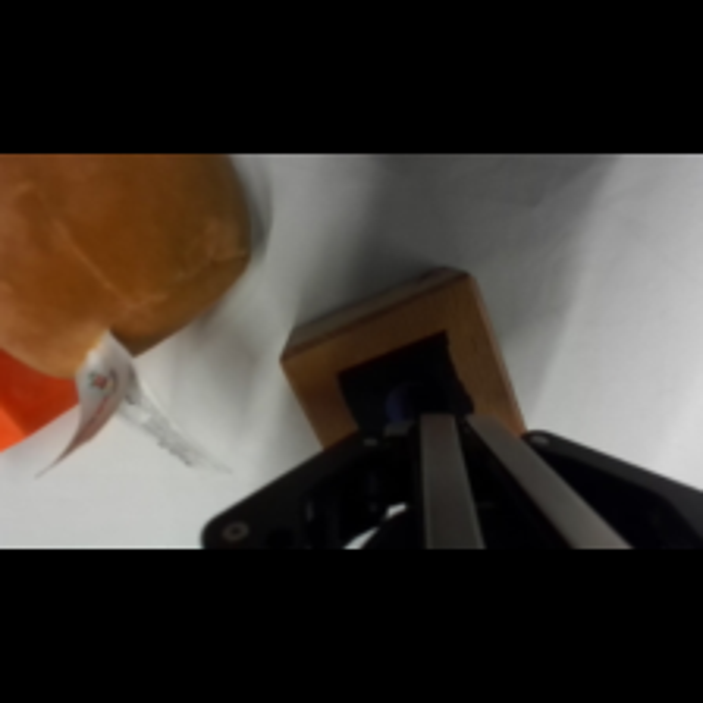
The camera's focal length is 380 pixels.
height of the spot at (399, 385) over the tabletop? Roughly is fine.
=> Its height is 40mm.
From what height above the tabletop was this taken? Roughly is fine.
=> It's 192mm up.
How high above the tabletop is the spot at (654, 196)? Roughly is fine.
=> It's 0mm up.
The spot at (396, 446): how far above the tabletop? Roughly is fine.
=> Its height is 89mm.
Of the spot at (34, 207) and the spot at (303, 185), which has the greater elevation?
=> It's the spot at (34, 207).
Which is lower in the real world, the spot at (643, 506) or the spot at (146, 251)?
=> The spot at (146, 251) is lower.
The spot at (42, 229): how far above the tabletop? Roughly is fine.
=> It's 81mm up.
